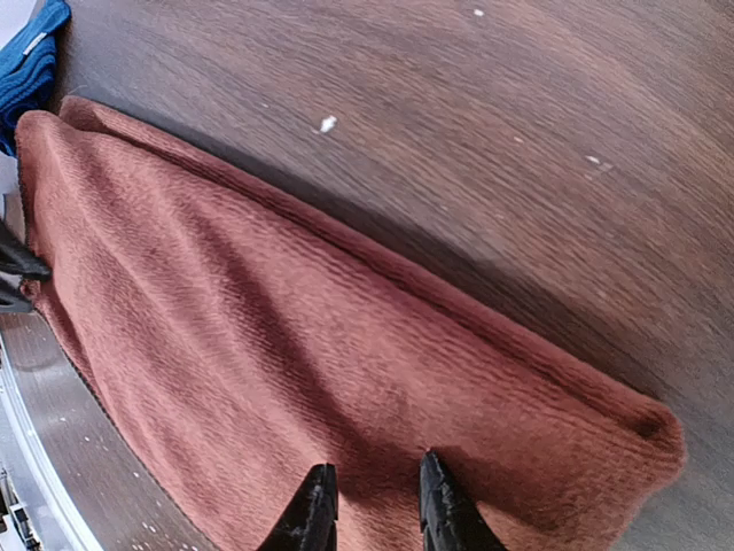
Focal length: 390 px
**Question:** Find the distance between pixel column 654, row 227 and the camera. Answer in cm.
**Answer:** 7.2 centimeters

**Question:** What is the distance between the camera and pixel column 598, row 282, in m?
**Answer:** 0.079 meters

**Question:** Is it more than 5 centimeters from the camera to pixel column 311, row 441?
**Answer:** Yep

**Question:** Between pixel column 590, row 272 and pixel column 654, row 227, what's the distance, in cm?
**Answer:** 1.9 centimeters

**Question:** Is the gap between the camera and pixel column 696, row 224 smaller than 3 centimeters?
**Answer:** Nope

